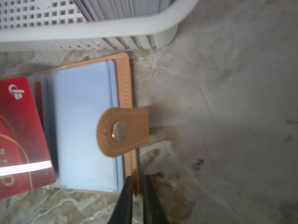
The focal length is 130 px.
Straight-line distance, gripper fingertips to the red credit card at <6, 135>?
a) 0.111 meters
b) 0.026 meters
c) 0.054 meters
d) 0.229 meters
a
